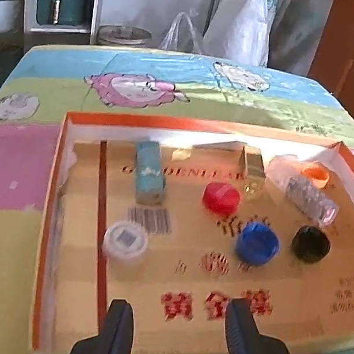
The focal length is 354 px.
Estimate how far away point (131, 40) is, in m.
1.61
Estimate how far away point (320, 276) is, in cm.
26.0
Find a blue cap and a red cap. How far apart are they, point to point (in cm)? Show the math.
Blue cap: pixel (258, 243), depth: about 25.0 cm
Red cap: pixel (221, 197), depth: about 27.6 cm
Difference across the image: about 4.2 cm
Depth difference = 27.6 - 25.0 = 2.6 cm
Total distance = sqrt(difference across the image^2 + depth difference^2) = sqrt(4.2^2 + 2.6^2) = 4.9 cm
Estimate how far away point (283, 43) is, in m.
1.49
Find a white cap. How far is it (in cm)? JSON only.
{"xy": [125, 240], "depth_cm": 22.7}
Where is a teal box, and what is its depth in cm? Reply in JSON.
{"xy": [149, 171], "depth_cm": 28.5}
